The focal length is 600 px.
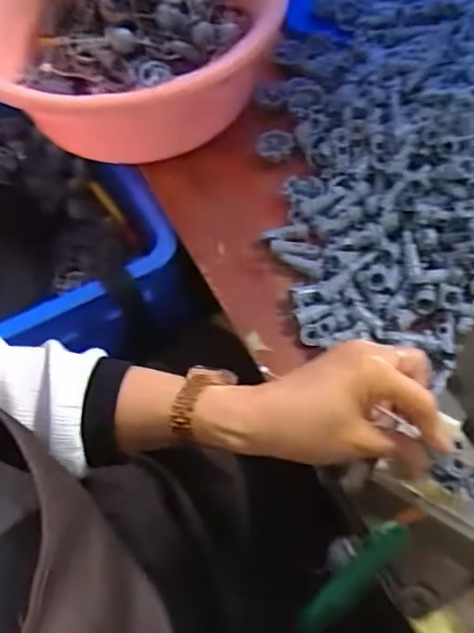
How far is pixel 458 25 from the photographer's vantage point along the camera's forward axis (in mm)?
620

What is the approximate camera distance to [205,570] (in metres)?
0.50

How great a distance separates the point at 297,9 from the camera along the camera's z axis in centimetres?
76.4

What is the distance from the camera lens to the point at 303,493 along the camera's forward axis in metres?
0.50

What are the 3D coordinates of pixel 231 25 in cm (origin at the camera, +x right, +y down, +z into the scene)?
(-0.5, -32.6, 67.8)

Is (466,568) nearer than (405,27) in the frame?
Yes

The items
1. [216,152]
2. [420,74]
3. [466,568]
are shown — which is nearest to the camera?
[466,568]

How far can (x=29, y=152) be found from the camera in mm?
915

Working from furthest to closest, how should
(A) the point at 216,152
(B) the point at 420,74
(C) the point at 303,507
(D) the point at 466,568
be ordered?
1. (A) the point at 216,152
2. (B) the point at 420,74
3. (C) the point at 303,507
4. (D) the point at 466,568

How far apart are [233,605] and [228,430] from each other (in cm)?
20.6

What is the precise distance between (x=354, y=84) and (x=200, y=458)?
408 mm

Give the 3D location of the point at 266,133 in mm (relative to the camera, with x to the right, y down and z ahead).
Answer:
(31, -189, 622)

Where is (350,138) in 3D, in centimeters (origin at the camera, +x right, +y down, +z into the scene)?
(11.1, -17.3, 57.9)

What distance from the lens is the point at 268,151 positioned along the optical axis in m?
0.62

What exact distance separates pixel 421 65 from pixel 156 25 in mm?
301

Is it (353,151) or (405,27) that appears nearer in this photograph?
(353,151)

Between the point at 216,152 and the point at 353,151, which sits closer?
the point at 353,151

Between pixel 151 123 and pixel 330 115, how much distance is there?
193 millimetres

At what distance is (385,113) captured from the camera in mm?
574

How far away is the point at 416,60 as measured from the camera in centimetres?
58.5

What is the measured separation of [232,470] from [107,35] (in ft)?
1.60

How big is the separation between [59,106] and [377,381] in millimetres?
383

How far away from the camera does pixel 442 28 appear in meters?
0.63
